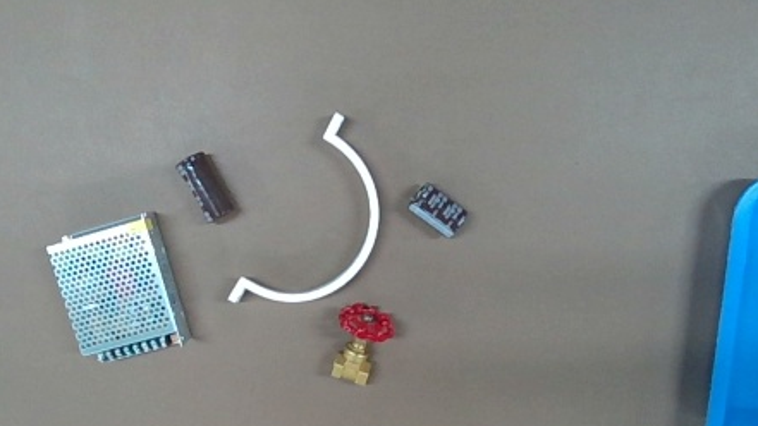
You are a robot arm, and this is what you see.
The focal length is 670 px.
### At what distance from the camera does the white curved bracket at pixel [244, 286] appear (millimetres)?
It's 624 mm away.

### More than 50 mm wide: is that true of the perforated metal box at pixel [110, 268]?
Yes.

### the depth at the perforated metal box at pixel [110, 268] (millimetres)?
618 mm or so.

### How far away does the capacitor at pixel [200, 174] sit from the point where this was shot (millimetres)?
I'd estimate 611 mm.

